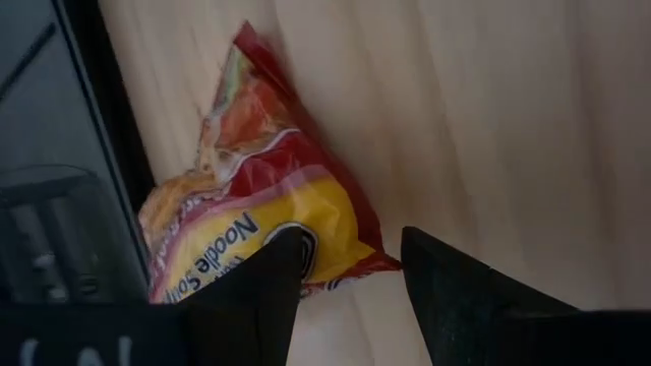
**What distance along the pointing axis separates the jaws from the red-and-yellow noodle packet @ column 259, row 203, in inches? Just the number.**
0.6

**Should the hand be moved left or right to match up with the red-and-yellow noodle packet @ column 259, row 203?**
left

